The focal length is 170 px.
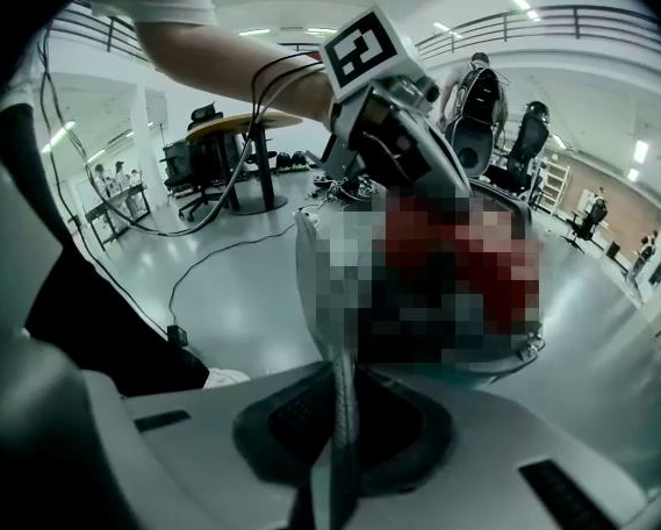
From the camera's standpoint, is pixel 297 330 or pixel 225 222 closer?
pixel 297 330

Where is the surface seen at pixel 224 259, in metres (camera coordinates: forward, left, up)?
(0.928, 0.599, 0.034)

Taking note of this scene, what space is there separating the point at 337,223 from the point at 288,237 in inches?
13.62

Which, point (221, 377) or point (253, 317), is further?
point (253, 317)

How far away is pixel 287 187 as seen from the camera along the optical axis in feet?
7.33

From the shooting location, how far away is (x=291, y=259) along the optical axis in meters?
0.90

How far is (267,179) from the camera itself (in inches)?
58.13

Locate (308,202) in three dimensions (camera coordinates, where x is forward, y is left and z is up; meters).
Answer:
(1.679, 0.220, 0.609)

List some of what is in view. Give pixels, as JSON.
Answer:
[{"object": "dust bag", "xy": [318, 294]}]

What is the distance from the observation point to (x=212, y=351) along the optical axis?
0.50 m

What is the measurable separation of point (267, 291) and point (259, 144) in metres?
1.32

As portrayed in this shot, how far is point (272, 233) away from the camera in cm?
116.4

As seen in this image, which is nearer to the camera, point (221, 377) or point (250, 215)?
point (221, 377)

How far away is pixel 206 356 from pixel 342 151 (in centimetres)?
67.8

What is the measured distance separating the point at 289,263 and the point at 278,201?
1.10 m

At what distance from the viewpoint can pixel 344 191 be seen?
1526 millimetres

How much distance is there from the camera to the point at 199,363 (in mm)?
356

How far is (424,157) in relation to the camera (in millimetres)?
120
